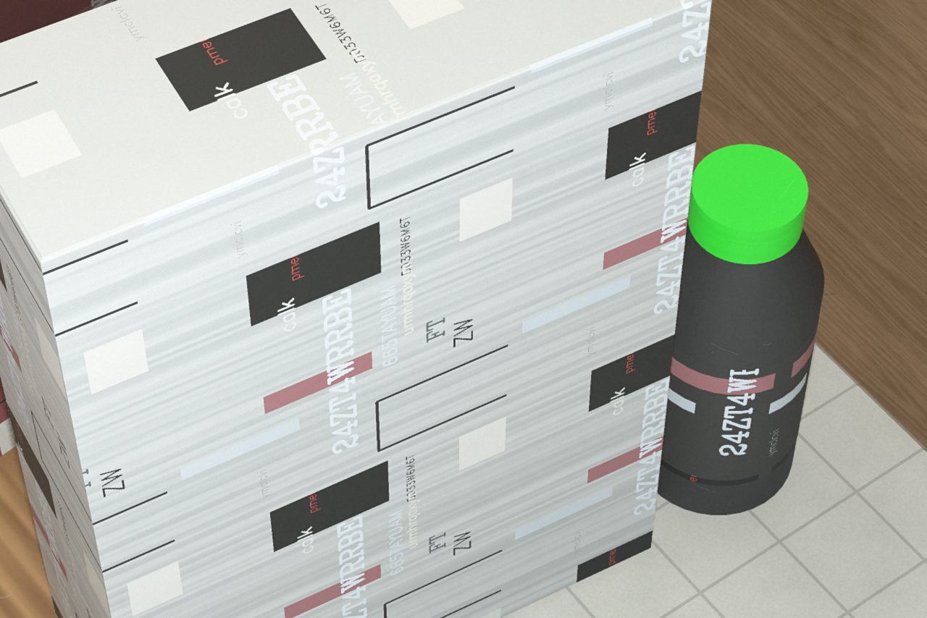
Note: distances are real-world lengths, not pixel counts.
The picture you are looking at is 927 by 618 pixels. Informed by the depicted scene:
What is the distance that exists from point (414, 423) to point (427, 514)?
42 millimetres

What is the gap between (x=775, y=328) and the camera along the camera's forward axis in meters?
0.664

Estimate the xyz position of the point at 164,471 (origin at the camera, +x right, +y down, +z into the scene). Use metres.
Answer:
(-0.068, 0.037, 0.574)

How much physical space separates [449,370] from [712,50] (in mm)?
1315

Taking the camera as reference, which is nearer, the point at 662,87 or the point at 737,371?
the point at 662,87

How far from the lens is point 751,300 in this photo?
659 mm

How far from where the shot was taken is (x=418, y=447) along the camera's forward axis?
0.620 meters

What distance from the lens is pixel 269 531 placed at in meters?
0.614

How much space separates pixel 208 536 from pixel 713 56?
1327 millimetres

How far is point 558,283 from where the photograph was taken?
23.60 inches

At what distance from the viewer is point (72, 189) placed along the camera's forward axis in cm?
51.4

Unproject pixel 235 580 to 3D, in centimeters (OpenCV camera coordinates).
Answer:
(-5.6, 6.7, 62.2)

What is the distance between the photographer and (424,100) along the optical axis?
0.529 meters

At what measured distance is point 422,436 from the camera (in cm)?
61.8

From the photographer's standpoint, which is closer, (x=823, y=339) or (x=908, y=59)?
(x=823, y=339)

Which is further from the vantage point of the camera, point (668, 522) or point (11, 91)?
point (668, 522)

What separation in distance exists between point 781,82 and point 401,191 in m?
1.354
